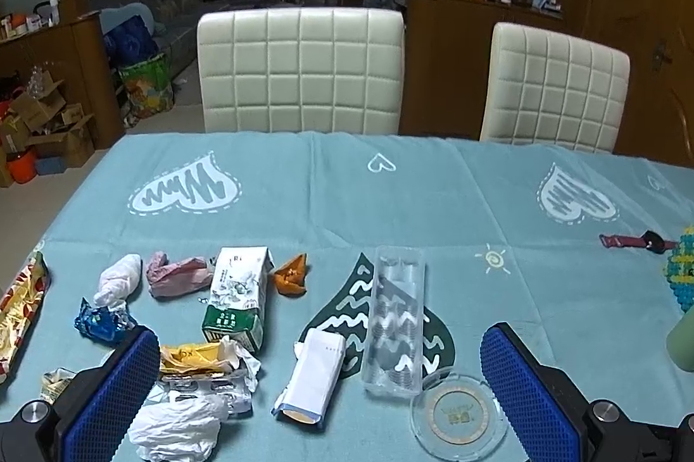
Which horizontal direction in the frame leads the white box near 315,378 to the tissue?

left

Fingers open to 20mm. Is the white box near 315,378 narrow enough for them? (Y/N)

N

